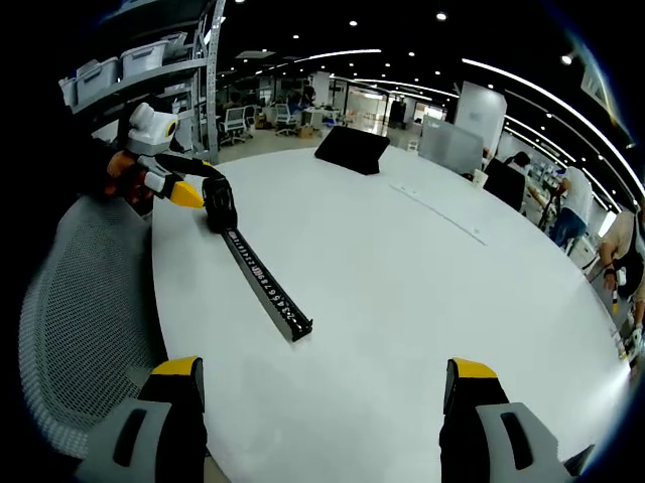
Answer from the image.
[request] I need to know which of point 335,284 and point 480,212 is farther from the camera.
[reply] Point 480,212.
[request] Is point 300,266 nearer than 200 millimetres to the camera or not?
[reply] No.
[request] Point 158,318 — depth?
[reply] 214 millimetres.
